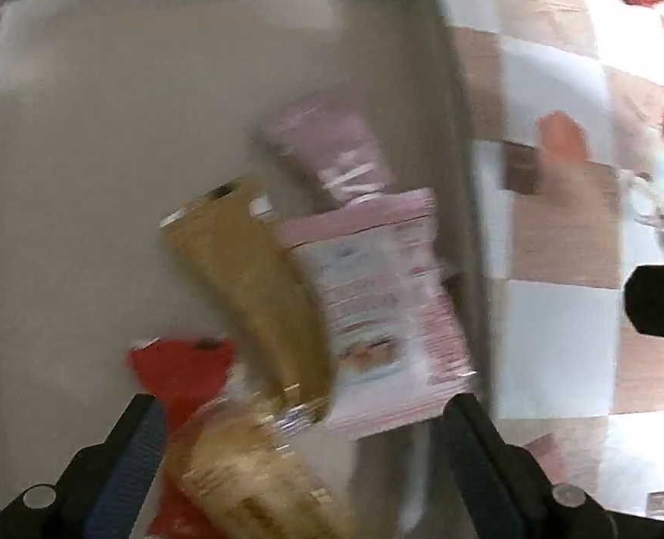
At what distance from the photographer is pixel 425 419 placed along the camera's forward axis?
17.5 centimetres

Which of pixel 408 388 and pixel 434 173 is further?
pixel 434 173

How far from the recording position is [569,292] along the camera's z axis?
0.199 meters

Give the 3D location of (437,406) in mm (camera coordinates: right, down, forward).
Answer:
(38, 48, 159)

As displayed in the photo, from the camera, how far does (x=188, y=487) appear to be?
144 mm

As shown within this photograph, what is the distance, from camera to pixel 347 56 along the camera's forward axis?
0.199 meters

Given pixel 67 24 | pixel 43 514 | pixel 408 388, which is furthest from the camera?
pixel 67 24

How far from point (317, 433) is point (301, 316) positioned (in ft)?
0.162

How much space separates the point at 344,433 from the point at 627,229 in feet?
0.567

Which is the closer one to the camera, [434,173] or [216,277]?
[216,277]

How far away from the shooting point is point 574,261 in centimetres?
20.1

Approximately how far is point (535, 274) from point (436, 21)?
0.119 metres

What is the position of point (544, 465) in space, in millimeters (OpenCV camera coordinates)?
(100, 90, 190)

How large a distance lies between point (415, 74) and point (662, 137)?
15.3 cm

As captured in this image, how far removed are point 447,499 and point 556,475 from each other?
0.061 m

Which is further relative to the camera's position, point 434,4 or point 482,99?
point 482,99

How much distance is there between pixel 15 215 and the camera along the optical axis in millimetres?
178

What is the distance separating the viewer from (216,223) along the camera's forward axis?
0.173 meters

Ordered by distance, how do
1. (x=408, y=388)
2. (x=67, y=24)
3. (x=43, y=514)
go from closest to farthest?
1. (x=43, y=514)
2. (x=408, y=388)
3. (x=67, y=24)

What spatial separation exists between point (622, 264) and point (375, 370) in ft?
0.474

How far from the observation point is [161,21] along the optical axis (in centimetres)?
19.4

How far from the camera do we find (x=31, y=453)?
0.167m

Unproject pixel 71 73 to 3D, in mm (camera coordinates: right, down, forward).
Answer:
(-124, -96, 187)
